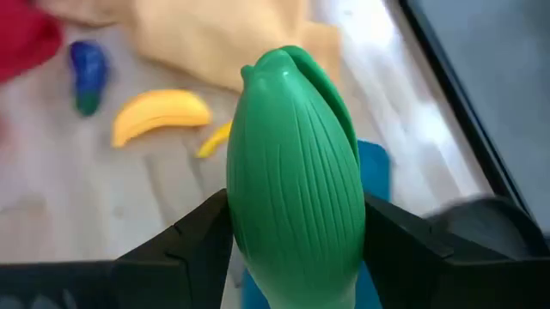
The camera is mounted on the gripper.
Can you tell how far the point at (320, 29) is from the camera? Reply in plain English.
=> It's about 344 millimeters away.
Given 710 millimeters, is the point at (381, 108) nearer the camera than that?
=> yes
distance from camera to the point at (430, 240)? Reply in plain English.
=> The point at (430, 240) sits about 67 millimeters away.
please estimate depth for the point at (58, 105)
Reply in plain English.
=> It's roughly 272 millimeters from the lens.
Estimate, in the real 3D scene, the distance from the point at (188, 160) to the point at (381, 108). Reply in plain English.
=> About 248 millimeters apart.
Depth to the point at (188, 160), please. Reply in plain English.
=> The point at (188, 160) sits about 291 millimeters away.
